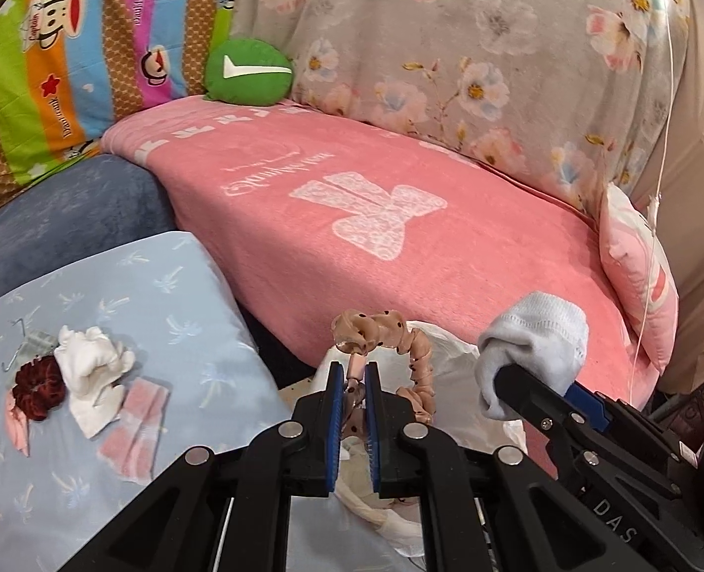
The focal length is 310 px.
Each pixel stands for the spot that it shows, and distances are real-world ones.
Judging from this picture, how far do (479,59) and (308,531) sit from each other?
1.021 m

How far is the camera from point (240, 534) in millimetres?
42

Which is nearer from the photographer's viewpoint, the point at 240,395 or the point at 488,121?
the point at 240,395

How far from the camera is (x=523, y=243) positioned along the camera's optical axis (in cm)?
52.7

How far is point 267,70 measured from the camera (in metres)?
0.909

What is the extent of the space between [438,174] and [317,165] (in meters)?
0.292

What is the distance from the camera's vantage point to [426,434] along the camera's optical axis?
7.3 centimetres

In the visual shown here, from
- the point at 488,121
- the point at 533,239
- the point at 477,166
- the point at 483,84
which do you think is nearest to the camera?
the point at 533,239

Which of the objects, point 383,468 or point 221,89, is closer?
point 383,468

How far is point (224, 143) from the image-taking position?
62.4cm

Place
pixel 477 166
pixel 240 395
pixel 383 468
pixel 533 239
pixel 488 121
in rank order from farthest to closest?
pixel 477 166, pixel 488 121, pixel 533 239, pixel 240 395, pixel 383 468

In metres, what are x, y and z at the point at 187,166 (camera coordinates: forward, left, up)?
(0.528, 0.338, 0.246)

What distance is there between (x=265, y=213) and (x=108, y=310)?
0.272m

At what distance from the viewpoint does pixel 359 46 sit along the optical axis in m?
0.770

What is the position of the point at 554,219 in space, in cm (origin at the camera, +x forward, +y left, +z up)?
(65.2, -52.1, 17.4)

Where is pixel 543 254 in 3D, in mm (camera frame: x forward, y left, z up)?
(515, -376, 65)

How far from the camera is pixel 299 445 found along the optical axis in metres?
0.072

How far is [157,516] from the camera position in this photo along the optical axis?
44 millimetres

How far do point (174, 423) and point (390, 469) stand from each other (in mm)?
263

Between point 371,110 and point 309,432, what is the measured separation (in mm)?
1062

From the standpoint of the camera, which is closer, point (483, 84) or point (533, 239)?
point (533, 239)

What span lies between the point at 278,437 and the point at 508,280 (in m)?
0.453

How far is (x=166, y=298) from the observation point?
0.342 meters
